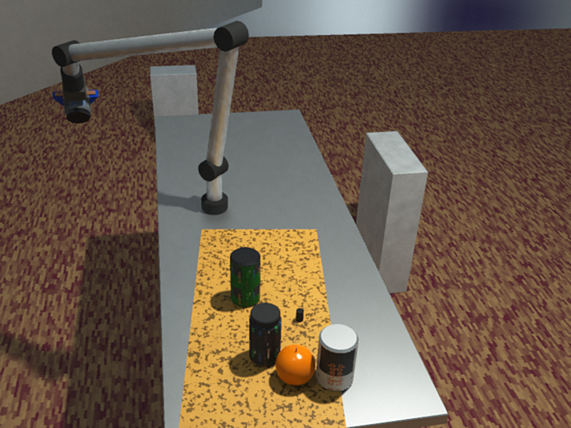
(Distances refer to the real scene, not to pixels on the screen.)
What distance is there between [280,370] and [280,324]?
0.086 metres

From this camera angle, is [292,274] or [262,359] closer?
[262,359]

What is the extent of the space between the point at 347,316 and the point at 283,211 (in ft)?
1.427

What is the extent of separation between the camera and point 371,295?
4.688ft

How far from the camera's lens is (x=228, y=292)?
1421 millimetres

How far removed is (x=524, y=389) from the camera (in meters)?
2.273

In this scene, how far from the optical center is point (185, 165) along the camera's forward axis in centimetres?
190.8

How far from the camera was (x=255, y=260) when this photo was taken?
4.352ft

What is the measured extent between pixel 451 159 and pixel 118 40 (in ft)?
8.550

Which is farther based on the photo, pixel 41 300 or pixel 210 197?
pixel 41 300

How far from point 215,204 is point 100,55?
1.545 feet

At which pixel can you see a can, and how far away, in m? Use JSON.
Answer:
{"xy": [336, 357], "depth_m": 1.139}

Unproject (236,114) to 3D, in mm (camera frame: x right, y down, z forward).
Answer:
(-174, -354, 2225)

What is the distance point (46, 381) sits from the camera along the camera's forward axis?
2.231 m

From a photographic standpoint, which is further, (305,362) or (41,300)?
(41,300)

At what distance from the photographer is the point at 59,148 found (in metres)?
3.698

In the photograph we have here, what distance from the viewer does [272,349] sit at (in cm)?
121.2

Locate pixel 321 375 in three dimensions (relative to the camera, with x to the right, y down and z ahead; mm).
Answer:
(68, 306, 1184)
